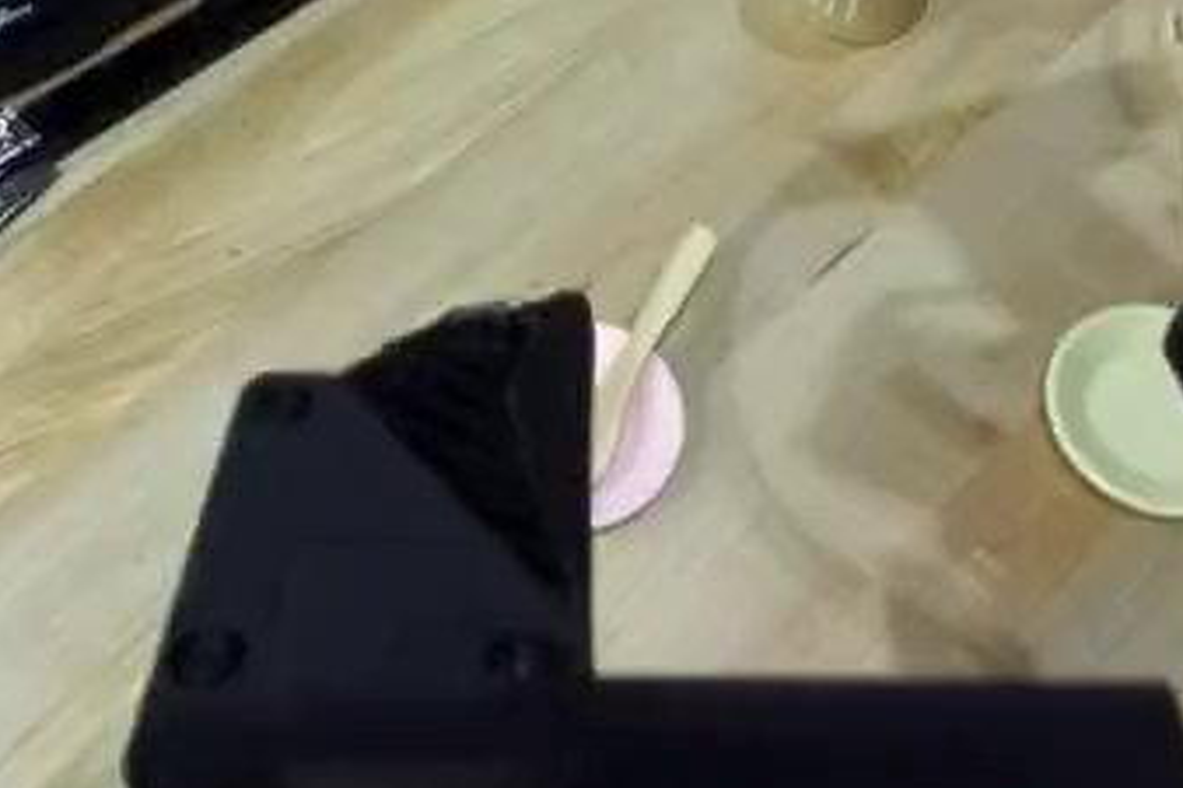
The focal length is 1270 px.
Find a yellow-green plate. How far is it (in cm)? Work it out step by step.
Position in the image: (1128, 408)
Opposite edges: (1094, 312), (1160, 515)
Apparent span = sqrt((1160 - 1094)^2 + (515 - 312)^2) = 213 px
Actual span: about 7.5 cm
Distance = focal length * actual span / apparent span = 1270 * 7.5 / 213 = 44.7 cm
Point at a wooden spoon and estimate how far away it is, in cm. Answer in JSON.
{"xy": [649, 323], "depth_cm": 46.2}
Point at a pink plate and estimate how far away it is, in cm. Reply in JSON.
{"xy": [642, 443], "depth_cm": 45.2}
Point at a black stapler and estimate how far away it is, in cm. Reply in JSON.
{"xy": [120, 33], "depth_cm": 50.3}
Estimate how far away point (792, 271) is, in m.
0.492
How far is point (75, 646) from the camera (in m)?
0.428
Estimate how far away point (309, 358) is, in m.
0.476
